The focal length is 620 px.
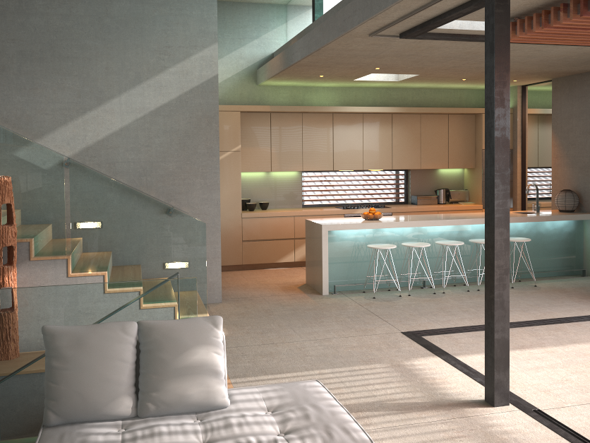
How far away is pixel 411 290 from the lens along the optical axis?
27.1ft

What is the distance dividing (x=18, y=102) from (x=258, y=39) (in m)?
4.40

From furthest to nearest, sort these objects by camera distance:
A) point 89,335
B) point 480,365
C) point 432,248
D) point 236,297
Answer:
1. point 432,248
2. point 236,297
3. point 480,365
4. point 89,335

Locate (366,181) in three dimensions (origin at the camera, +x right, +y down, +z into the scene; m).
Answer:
(1.27, -0.71, 11.00)

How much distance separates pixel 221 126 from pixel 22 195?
416 centimetres

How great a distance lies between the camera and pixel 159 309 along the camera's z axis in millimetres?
4073

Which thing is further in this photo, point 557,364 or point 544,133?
point 544,133

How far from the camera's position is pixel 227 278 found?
30.3ft

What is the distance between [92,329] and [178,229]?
2840 millimetres

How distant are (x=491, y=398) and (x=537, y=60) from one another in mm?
4965

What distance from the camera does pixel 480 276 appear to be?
28.0 feet

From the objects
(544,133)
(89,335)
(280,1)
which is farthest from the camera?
(544,133)

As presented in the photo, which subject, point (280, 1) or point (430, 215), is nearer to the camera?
point (430, 215)

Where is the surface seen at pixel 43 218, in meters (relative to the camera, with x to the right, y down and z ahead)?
(-2.34, -0.03, 5.83)

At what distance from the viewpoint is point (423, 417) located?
4280mm

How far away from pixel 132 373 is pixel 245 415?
642mm

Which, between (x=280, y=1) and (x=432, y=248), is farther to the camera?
(x=280, y=1)

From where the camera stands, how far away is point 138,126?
23.7ft

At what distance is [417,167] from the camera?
1063 centimetres

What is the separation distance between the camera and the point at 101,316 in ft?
13.1

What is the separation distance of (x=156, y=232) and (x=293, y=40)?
4.17m

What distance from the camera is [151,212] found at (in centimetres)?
607

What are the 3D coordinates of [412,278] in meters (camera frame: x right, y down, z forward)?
(1.48, 0.72, 7.92)
